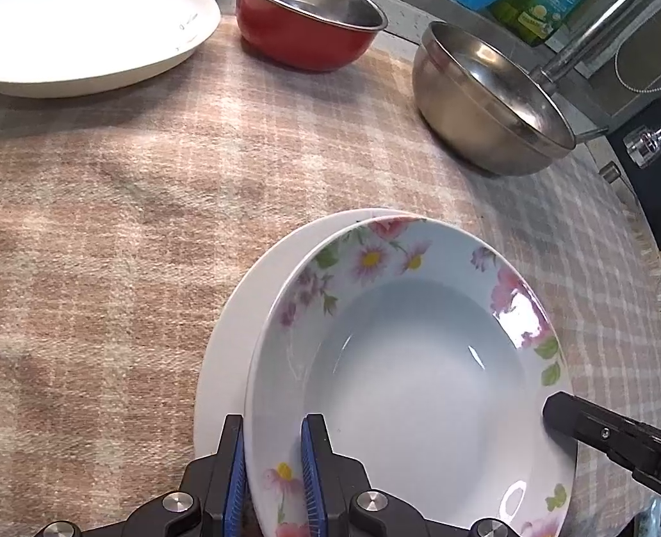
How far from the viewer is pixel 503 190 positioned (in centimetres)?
30.7

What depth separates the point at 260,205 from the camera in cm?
19.6

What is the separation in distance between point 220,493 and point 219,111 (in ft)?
0.668

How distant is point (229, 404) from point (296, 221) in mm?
107

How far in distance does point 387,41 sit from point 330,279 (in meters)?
0.409

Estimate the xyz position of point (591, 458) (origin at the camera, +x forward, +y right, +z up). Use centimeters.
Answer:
(23.5, 21.5, -13.7)

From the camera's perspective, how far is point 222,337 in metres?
0.130

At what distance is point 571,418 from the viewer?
0.158 meters

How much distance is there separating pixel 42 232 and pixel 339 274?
0.133 m

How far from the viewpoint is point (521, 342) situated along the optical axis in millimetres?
191

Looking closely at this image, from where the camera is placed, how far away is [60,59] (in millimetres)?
186

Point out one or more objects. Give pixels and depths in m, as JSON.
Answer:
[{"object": "steel bowl", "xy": [487, 97], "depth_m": 0.221}, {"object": "deep floral plate", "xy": [417, 372], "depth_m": 0.171}, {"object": "red metal bowl", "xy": [308, 20], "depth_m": 0.211}, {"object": "large white oval plate", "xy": [84, 29], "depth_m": 0.206}, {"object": "cloth", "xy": [25, 296], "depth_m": 0.128}, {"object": "plain white plate", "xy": [237, 340], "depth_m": 0.131}]

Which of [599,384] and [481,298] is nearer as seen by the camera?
[481,298]

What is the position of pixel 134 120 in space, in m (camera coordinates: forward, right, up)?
(0.185, -0.102, 0.084)

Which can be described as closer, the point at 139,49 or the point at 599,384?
the point at 139,49

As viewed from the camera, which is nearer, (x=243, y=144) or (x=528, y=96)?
(x=243, y=144)

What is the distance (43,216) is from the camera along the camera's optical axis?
14.5cm

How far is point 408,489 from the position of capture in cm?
14.6
